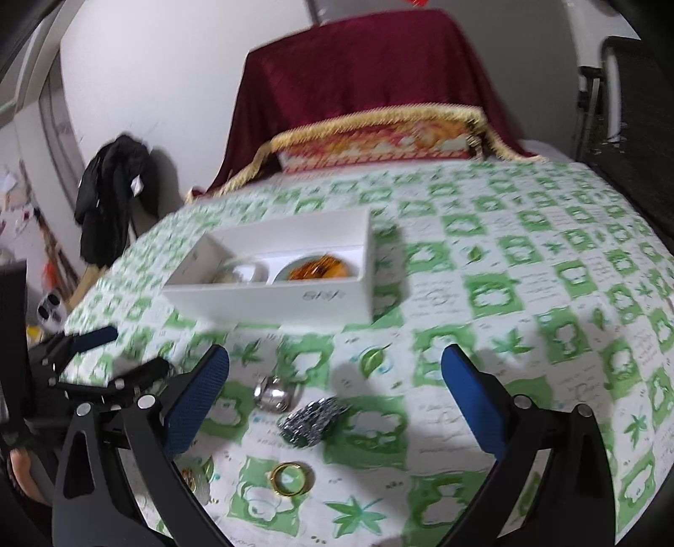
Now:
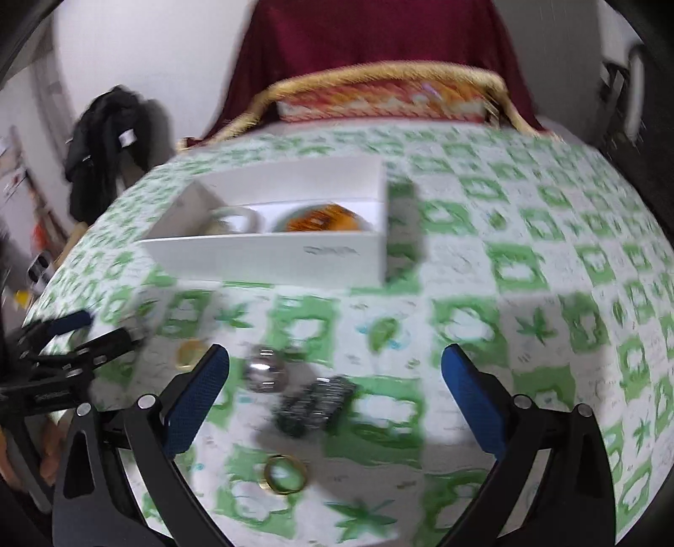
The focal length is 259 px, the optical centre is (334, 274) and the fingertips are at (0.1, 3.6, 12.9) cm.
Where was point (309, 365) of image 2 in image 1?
[309, 389]
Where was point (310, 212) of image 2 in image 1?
[308, 262]
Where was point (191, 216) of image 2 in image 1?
[204, 267]
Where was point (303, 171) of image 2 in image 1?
[300, 226]
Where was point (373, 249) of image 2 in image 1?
[362, 291]
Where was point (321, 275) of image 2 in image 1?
[318, 316]
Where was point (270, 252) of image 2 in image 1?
[275, 298]
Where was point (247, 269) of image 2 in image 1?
[256, 314]
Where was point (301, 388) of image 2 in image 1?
[303, 408]
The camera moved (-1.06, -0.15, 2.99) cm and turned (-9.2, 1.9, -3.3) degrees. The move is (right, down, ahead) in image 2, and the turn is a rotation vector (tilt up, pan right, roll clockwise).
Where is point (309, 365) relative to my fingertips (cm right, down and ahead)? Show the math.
In image 1: (309, 389)
Lens distortion: too large to triangulate
Depth ≈ 13.0 cm
Right of the camera ≈ -1.3 cm
Down from the camera ≈ 4.8 cm
From the fingertips = (right, down, depth) − fingertips = (-1.3, 4.8, 13.0) − (0.1, 3.6, 12.9) = (-1.4, 1.2, 0.1) cm
Would the fingertips close on that exact spot? maybe
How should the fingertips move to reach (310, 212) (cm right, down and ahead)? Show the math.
In image 1: (308, 262)
Lens distortion: small
Without the rotation = (308, 262) rotated by (9.2, -1.9, 3.3) degrees = (301, 218)
Parallax in x = 301 − 310 = -9 px, too small to triangulate
Depth ≈ 20.2 cm
Right of the camera ≈ -1.9 cm
Down from the camera ≈ -5.0 cm
From the fingertips = (right, down, depth) − fingertips = (-1.9, -5.0, 20.2) − (0.1, 3.6, 12.9) = (-2.0, -8.6, 7.3) cm
Would the fingertips close on that exact spot? no
